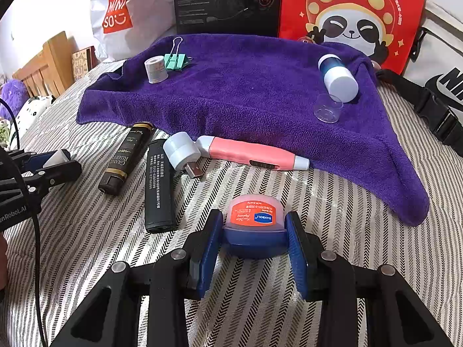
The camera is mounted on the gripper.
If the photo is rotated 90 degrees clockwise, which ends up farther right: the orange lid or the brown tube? The brown tube.
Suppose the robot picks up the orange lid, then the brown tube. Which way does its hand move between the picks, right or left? Left.
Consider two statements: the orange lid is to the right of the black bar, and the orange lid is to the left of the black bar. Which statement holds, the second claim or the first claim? The first claim.
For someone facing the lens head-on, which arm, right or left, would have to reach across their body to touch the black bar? Left.
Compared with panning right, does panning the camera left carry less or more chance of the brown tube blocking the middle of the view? More.
